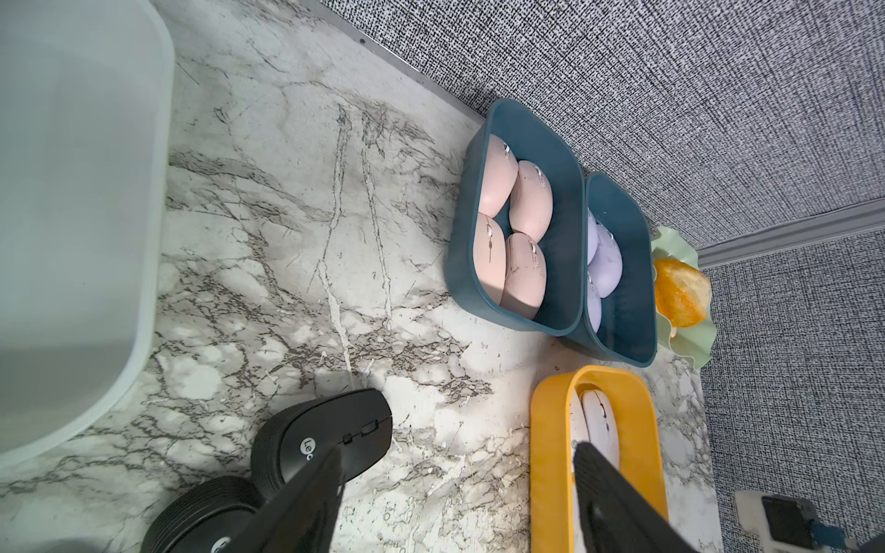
| the black mouse at (348, 419) z-depth | 22.6 cm |
| the translucent white tub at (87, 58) relative to gripper | 24.2 cm to the left, then 11.9 cm up, then 18.5 cm forward |
| the yellow box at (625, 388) distance (gripper tips) | 37.2 cm |
| sideways alignment to the black mouse at (348, 419) | 7.6 cm to the left |
